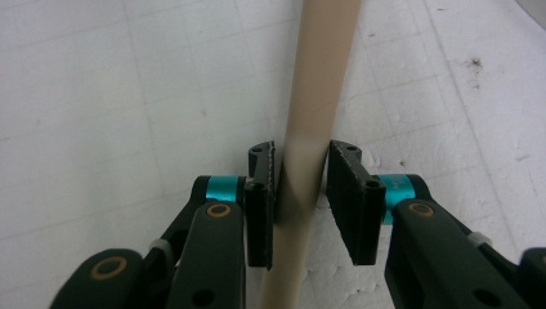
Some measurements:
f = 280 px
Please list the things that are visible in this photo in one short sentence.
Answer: A black gripper with teal parts, a long tan rod, and a white surface marked with faint lines are visible.
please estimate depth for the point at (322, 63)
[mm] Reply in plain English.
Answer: Roughly 88 millimetres from the viewpoint.
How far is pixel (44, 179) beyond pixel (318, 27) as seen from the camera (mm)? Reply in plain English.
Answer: Around 22 millimetres deeper.
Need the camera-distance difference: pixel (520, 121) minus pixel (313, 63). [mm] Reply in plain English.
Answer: The gap is 22 millimetres.
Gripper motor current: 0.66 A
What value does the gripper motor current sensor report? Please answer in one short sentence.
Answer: The gripper motor current sensor reports 0.66 A.
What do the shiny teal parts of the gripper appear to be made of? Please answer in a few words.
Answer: Apparently coloured metal
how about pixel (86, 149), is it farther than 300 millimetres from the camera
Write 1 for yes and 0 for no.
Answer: 0
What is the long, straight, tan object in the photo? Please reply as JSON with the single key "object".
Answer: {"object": "rod"}
